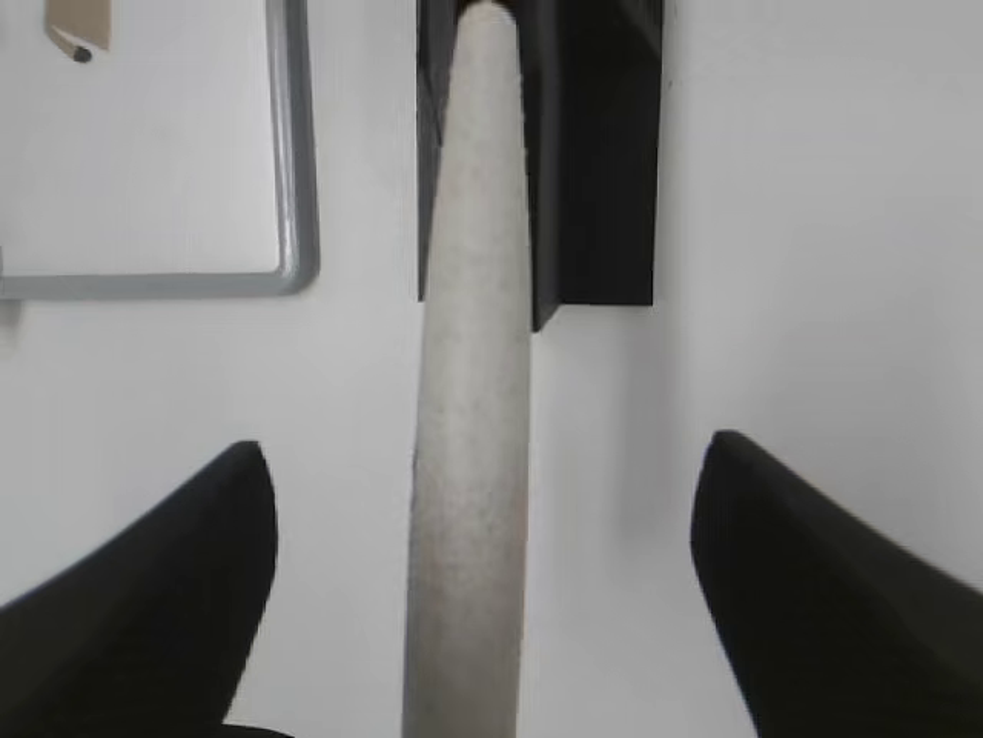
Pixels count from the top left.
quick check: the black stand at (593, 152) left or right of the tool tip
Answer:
Right
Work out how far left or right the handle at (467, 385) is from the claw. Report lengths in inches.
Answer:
Left: 0.1 inches
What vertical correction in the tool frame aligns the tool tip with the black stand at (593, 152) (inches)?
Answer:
Up: 1.1 inches
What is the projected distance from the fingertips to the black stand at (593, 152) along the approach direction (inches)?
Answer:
5.5 inches
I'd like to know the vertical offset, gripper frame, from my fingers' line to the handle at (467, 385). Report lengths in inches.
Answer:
Up: 0.9 inches
